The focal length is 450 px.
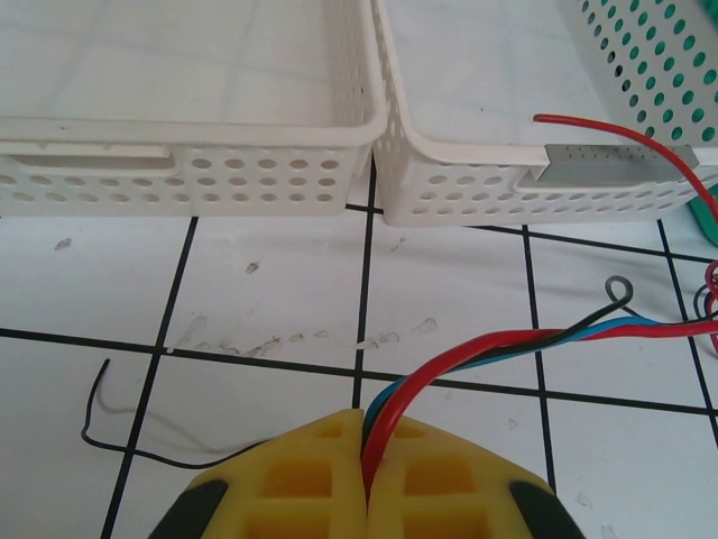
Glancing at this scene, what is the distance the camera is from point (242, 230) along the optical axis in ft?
0.823

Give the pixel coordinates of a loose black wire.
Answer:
(150,455)

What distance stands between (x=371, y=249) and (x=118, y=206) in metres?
0.138

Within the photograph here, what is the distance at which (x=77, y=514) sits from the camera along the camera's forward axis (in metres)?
0.183

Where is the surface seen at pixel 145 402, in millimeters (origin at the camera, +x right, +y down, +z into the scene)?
(-99, 61, 205)

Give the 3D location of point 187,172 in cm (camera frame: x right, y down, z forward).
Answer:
(-7.9, -4.6, 20.6)

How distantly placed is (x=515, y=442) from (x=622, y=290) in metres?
0.123

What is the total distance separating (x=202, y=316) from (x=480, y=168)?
156mm

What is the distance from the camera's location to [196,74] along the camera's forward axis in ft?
0.959

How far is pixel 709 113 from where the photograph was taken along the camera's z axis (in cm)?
26.3

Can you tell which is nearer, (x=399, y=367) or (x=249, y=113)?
(x=399, y=367)

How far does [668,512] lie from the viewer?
0.218m

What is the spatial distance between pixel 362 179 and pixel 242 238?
0.084 m

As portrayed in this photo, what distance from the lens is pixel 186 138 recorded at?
0.176 meters

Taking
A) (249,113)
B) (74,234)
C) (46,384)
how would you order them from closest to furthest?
(46,384), (74,234), (249,113)

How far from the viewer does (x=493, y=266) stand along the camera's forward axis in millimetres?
265

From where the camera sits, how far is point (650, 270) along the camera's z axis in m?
0.281

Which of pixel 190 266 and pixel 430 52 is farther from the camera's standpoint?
pixel 430 52
